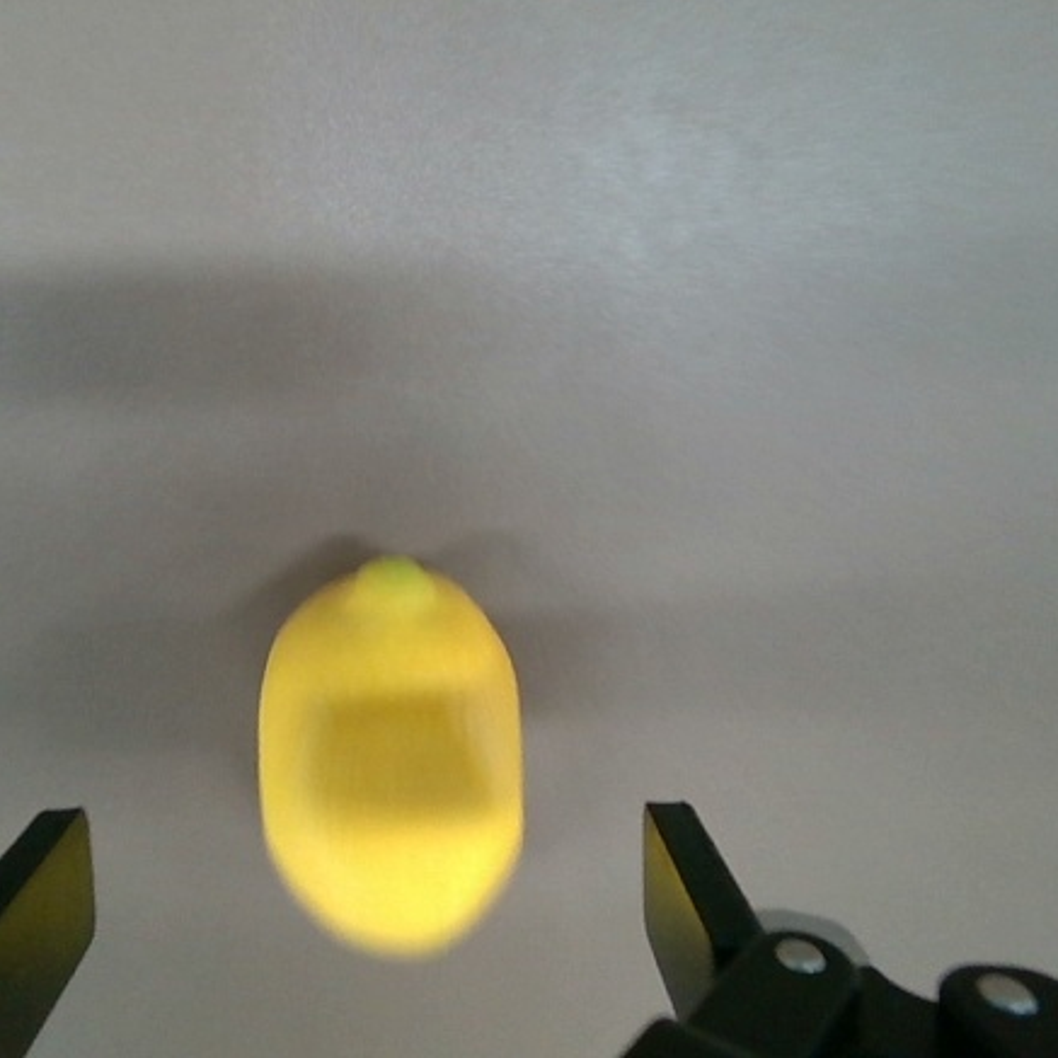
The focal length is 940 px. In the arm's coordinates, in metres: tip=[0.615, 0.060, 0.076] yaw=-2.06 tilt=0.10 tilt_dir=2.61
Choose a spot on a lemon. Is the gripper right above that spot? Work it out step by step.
Lemon: at (388, 725)
Going straight down, the gripper lands at: (376, 741)
Gap right in the image ≈ 0.003 m
Gap up in the image ≈ 0.004 m
Image right, in the arm's axes = (cos(yaw), sin(yaw)) = (cos(-2.06), sin(-2.06)) = (-0.470, -0.883)
Image up, in the arm's axes = (-sin(yaw), cos(yaw)) = (0.883, -0.470)
Move = gap right × image right + gap up × image up = 0.003 × (-0.470, -0.883) + 0.004 × (0.883, -0.470) = (0.002, -0.005) m
New position = tip + move = (0.615, 0.060) + (0.002, -0.005) = (0.617, 0.055) m
Length of the move = √(0.002² + (-0.005)²) = 0.005 m
Lined up (within 0.02 m)? 0.005 < 0.02, so yes
